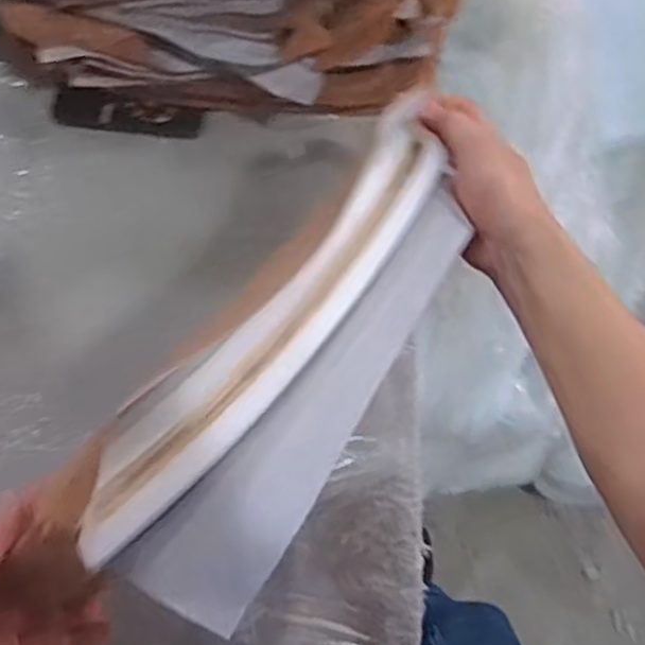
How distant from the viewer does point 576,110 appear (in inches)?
39.78

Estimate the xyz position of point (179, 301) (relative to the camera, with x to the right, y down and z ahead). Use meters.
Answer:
(-0.146, -0.021, 0.764)

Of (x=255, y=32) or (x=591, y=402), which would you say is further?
(x=255, y=32)

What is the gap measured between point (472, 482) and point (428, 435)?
5.52 inches

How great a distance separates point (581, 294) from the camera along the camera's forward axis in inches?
19.63

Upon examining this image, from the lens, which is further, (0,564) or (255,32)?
(255,32)

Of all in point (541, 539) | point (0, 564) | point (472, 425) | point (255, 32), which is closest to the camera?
point (0, 564)

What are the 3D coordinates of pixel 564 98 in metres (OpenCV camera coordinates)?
(0.327, -0.303, 1.005)

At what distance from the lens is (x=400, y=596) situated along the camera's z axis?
0.659 meters

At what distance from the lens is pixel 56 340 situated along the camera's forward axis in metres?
0.736

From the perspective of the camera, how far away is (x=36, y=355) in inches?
28.58

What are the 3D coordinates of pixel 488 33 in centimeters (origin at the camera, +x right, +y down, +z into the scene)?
(23.2, -40.5, 103.8)

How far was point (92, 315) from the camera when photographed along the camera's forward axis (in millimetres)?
752

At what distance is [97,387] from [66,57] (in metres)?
0.315

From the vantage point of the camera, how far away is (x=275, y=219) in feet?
2.574

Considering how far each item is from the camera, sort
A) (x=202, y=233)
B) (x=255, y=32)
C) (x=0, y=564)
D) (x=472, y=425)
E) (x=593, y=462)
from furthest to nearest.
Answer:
(x=472, y=425) > (x=202, y=233) > (x=255, y=32) > (x=593, y=462) > (x=0, y=564)

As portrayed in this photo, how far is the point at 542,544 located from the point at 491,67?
83.5 cm

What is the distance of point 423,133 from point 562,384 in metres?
0.209

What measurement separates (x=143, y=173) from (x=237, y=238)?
0.421ft

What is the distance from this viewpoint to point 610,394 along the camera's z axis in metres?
0.469

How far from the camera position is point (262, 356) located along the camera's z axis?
1.583 feet

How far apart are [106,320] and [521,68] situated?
0.656 metres

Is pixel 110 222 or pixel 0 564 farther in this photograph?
pixel 110 222
